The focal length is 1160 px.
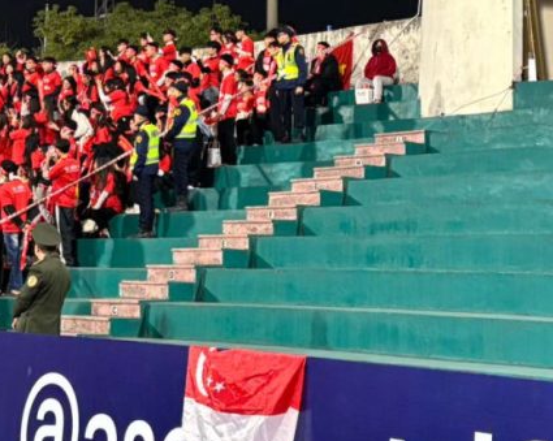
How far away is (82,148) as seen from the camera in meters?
16.5

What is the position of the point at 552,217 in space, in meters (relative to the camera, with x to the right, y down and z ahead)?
(2.39, -0.02, 10.13)

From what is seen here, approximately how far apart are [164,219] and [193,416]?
8086 millimetres

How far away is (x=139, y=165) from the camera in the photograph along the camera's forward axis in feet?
44.8

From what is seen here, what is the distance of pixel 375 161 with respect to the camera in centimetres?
1331

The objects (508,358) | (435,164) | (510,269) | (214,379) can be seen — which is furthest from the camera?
(435,164)

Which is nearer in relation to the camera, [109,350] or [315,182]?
[109,350]

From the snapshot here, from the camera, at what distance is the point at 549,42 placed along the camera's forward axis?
15908 millimetres

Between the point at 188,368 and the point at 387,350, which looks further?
the point at 387,350

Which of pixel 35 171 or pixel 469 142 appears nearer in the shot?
pixel 469 142

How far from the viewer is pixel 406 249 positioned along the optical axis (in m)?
10.5

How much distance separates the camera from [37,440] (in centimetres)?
718

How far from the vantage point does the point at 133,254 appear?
13.6 metres

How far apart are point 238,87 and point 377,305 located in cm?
633

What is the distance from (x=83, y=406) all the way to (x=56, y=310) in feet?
7.88

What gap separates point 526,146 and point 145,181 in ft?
14.6

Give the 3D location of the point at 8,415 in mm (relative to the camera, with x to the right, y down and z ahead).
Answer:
(-1711, 1245, 7439)

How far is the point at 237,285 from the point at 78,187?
14.4 feet

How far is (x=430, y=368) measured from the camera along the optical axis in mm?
5058

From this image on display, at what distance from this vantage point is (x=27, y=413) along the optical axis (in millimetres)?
7283

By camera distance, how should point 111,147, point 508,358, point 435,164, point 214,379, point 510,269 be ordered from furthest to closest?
point 111,147 → point 435,164 → point 510,269 → point 508,358 → point 214,379

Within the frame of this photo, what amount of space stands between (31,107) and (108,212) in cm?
506

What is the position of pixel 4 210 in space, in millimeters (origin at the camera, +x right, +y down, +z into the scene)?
(-3472, -132, 14771)
